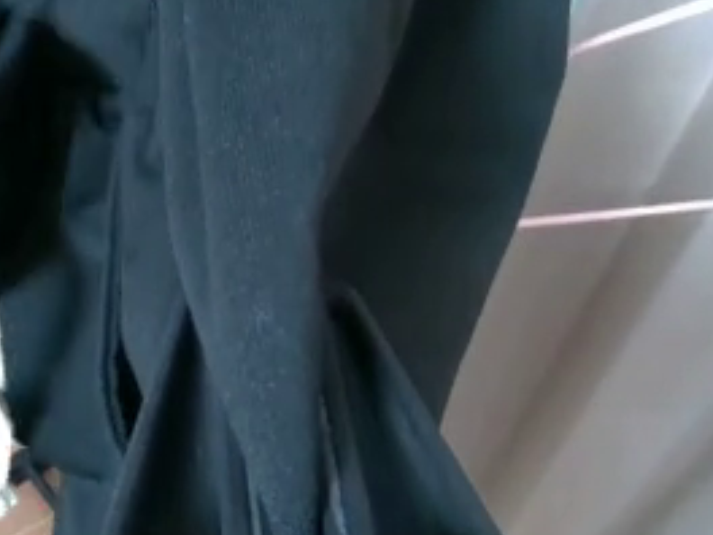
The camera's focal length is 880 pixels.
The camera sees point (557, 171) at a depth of 74.5 cm.
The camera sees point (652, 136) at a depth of 70.6 cm.
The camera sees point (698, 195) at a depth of 69.2 cm.
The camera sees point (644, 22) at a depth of 63.0 cm.
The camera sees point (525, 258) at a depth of 81.3 cm.
